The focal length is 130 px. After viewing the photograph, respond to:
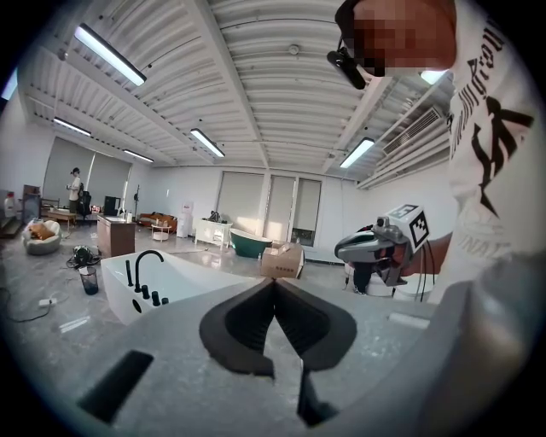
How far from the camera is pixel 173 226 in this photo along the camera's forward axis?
166.07 inches

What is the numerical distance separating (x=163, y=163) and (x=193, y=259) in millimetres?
4690

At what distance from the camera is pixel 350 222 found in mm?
3782

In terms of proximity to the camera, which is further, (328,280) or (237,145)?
(237,145)

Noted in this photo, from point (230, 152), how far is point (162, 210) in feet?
13.001

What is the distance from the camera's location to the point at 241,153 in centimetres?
356.5

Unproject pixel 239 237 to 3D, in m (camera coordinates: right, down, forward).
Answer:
(-0.922, 0.615, 3.414)

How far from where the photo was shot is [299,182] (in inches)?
164.75

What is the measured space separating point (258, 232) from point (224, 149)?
9.076 ft

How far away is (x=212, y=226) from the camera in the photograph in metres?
3.640

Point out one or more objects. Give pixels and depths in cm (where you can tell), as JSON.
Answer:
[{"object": "bathtub", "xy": [188, 279], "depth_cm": 118.9}, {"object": "black faucet", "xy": [137, 275]}]

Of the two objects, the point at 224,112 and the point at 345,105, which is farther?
the point at 224,112

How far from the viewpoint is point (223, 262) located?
9.289ft

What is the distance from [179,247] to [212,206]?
1769 mm

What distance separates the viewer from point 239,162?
4079 mm

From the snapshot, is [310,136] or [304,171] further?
[304,171]

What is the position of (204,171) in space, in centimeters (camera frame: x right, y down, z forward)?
(-257.0, -161.8, 435.0)

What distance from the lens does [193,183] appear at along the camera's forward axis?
4.382 meters
